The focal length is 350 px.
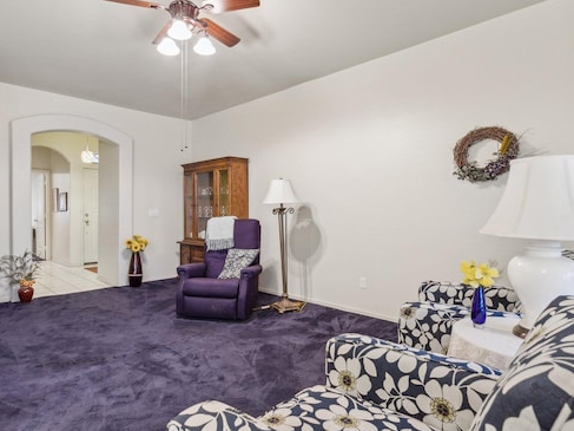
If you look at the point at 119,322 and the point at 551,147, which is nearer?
the point at 551,147

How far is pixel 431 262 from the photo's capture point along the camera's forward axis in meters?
3.28

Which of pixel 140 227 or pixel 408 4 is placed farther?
pixel 140 227

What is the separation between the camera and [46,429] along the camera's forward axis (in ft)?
5.75

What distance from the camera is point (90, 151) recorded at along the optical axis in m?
6.41

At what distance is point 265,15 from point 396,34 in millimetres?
1195

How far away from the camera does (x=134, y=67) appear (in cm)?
366

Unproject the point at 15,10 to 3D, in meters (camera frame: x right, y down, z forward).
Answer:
(-2.07, -1.56, 2.54)

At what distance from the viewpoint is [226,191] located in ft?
15.9

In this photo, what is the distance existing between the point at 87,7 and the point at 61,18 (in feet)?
1.04

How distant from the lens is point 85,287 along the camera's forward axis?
5038 millimetres

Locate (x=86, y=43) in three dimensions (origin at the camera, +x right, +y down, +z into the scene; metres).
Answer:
(-1.84, -1.58, 3.09)

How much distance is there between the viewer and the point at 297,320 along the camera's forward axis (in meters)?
3.57

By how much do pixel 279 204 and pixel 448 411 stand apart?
328 centimetres

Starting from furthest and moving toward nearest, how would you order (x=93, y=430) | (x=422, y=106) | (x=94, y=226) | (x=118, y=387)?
1. (x=94, y=226)
2. (x=422, y=106)
3. (x=118, y=387)
4. (x=93, y=430)

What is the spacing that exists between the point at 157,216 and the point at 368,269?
3494mm

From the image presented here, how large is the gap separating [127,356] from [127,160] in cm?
332

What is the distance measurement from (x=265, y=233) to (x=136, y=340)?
219 centimetres

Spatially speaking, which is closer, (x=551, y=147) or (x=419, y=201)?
(x=551, y=147)

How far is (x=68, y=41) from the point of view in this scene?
3.06m

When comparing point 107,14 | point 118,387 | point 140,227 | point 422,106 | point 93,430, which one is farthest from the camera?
point 140,227

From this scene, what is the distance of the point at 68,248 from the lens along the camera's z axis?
270 inches

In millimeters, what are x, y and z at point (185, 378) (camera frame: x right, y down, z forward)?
(-688, 1097, 2333)
